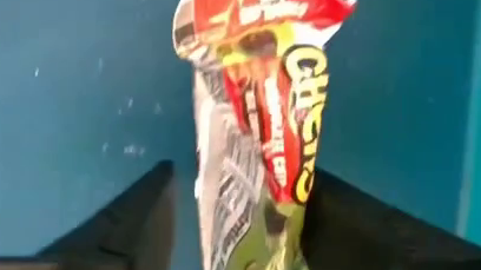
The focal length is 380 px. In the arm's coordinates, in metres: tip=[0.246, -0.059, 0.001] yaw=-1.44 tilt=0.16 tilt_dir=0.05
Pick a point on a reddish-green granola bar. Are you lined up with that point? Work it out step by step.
Reddish-green granola bar: at (267, 112)
Where the gripper would land: (228, 171)
Gap right in the image: about 0.006 m
Gap up in the image: about 0.022 m
Image right, in the arm's axes = (cos(yaw), sin(yaw)) = (cos(-1.44), sin(-1.44)) = (0.130, -0.991)
Image up, in the arm's axes = (-sin(yaw), cos(yaw)) = (0.991, 0.130)
Move = gap right * image right + gap up * image up = 0.006 * (0.130, -0.991) + 0.022 * (0.991, 0.130) = (0.023, -0.003) m
Goal = tip + move = (0.246, -0.059) + (0.023, -0.003) = (0.269, -0.062) m
Length of the move = sqrt(0.023^2 + (-0.003)^2) = 0.023 m
Lined up (within 0.02 m)? 0.023 >= 0.02, so no
